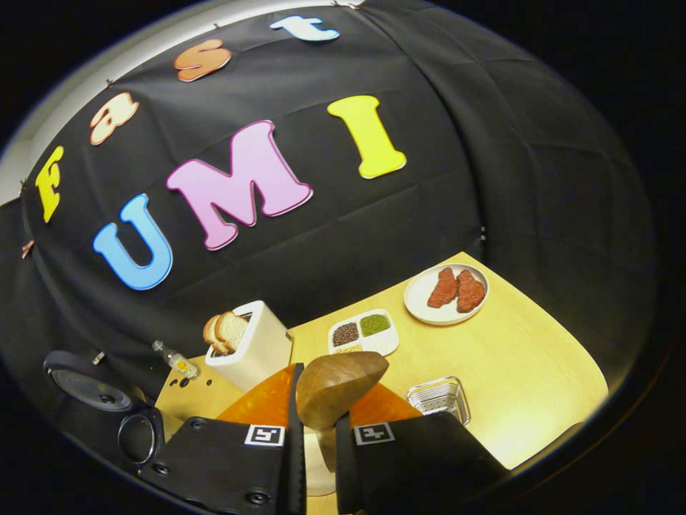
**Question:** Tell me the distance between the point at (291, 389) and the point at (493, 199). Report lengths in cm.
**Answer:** Looks like 90.9 cm.

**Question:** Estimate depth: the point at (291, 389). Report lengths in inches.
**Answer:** I'd estimate 3.7 in.

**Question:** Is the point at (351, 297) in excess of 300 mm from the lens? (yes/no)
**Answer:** Yes

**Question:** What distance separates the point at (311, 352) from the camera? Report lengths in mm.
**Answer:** 531 mm, roughly.

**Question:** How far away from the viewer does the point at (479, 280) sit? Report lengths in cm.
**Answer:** Roughly 47.7 cm from the viewpoint.

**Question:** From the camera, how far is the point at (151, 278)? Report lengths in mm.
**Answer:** Looks like 550 mm.

